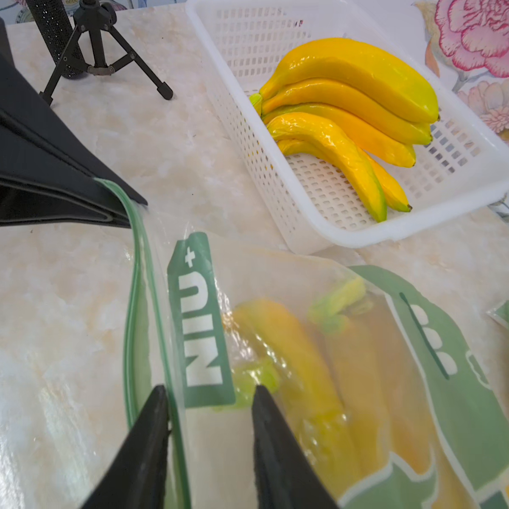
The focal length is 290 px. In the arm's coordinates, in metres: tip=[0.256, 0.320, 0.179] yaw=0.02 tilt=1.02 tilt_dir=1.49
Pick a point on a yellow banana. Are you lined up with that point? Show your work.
Yellow banana: pixel (327, 90)
Where the gripper would land if it went straight down: (183, 420)
Offset right in the picture ≈ 0.145 m
Offset up in the picture ≈ 0.316 m
Picture right, in the arm's axes = (cos(yaw), sin(yaw)) = (cos(0.02), sin(0.02)) = (1.000, 0.020)
Picture up, in the arm's axes = (-sin(yaw), cos(yaw)) = (-0.020, 1.000)
Move = offset right · picture right + offset up · picture up = 0.145 · (1.000, 0.020) + 0.316 · (-0.020, 1.000) = (0.139, 0.319) m
Target = tip + move = (0.256, 0.320) + (0.139, 0.319) = (0.395, 0.639) m
Length of the move = √(0.139² + 0.319²) = 0.348 m
Lined up (within 0.02 m)? 0.348 ≥ 0.02, so no
